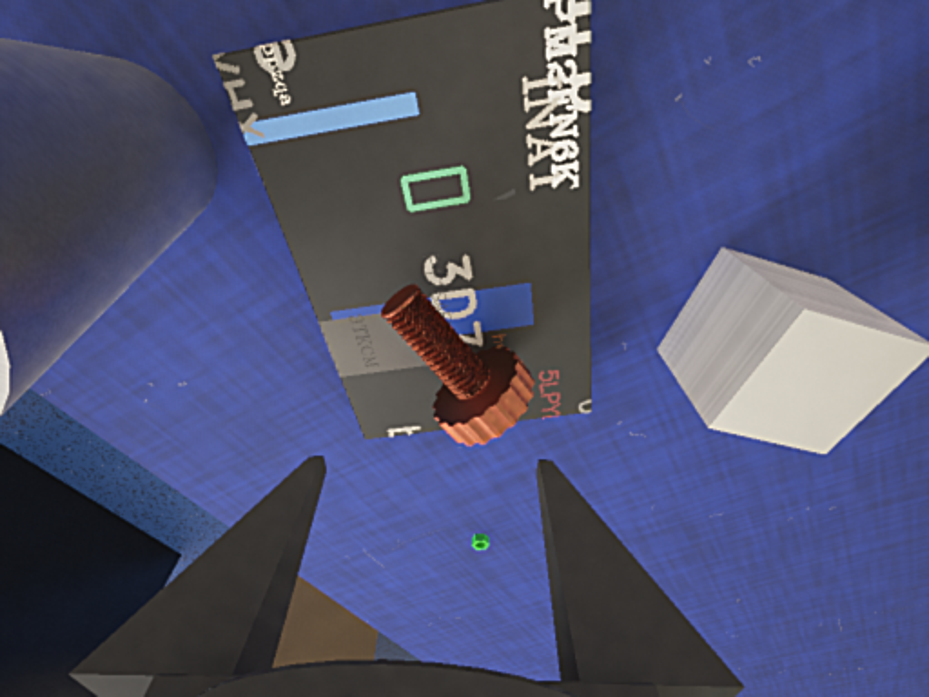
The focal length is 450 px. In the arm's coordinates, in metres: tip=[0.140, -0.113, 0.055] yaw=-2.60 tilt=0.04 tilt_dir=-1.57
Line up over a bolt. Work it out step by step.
Bolt: at (474, 383)
Where the gripper would land: (439, 346)
Error right in the image ≈ 0.013 m
Error up in the image ≈ 0.002 m
Image right, in the arm's axes = (cos(yaw), sin(yaw)) = (cos(-2.60), sin(-2.60)) = (-0.857, -0.516)
Image up, in the arm's axes = (-sin(yaw), cos(yaw)) = (0.516, -0.857)
Move = error right × image right + error up × image up = 0.013 × (-0.857, -0.516) + 0.002 × (0.516, -0.857) = (-0.010, -0.008) m
Goal = tip + move = (0.140, -0.113) + (-0.010, -0.008) = (0.130, -0.121) m
Length of the move = √((-0.010)² + (-0.008)²) = 0.013 m
Lined up already (within 0.02 m)? 0.013 < 0.02, so yes
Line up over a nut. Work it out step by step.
Nut: at (479, 541)
Where the gripper would land: (439, 346)
Error right in the image ≈ 0.022 m
Error up in the image ≈ -0.160 m
Image right, in the arm's axes = (cos(yaw), sin(yaw)) = (cos(-2.60), sin(-2.60)) = (-0.857, -0.516)
Image up, in the arm's axes = (-sin(yaw), cos(yaw)) = (0.516, -0.857)
Move = error right × image right + error up × image up = 0.022 × (-0.857, -0.516) + (-0.160) × (0.516, -0.857) = (-0.101, 0.126) m
Goal = tip + move = (0.140, -0.113) + (-0.101, 0.126) = (0.039, 0.013) m
Length of the move = √((-0.101)² + 0.126²) = 0.161 m
Lined up already (within 0.02 m)? 0.161 ≥ 0.02, so no
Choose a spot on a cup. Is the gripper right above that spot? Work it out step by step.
Cup: at (86, 193)
Where the gripper would land: (439, 346)
Error right in the image ≈ -0.072 m
Error up in the image ≈ 0.072 m
Image right, in the arm's axes = (cos(yaw), sin(yaw)) = (cos(-2.60), sin(-2.60)) = (-0.857, -0.516)
Image up, in the arm's axes = (-sin(yaw), cos(yaw)) = (0.516, -0.857)
Move = error right × image right + error up × image up = -0.072 × (-0.857, -0.516) + 0.072 × (0.516, -0.857) = (0.099, -0.025) m
Goal = tip + move = (0.140, -0.113) + (0.099, -0.025) = (0.239, -0.138) m
Length of the move = √(0.099² + (-0.025)²) = 0.102 m
Lined up (within 0.02 m)? 0.102 ≥ 0.02, so no
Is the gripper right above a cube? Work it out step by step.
Cube: at (784, 353)
Where the gripper would land: (439, 346)
Error right in the image ≈ 0.114 m
Error up in the image ≈ 0.018 m
Image right, in the arm's axes = (cos(yaw), sin(yaw)) = (cos(-2.60), sin(-2.60)) = (-0.857, -0.516)
Image up, in the arm's axes = (-sin(yaw), cos(yaw)) = (0.516, -0.857)
Move = error right × image right + error up × image up = 0.114 × (-0.857, -0.516) + 0.018 × (0.516, -0.857) = (-0.088, -0.074) m
Goal = tip + move = (0.140, -0.113) + (-0.088, -0.074) = (0.052, -0.187) m
Length of the move = √((-0.088)² + (-0.074)²) = 0.115 m
Lined up (within 0.02 m)? 0.115 ≥ 0.02, so no
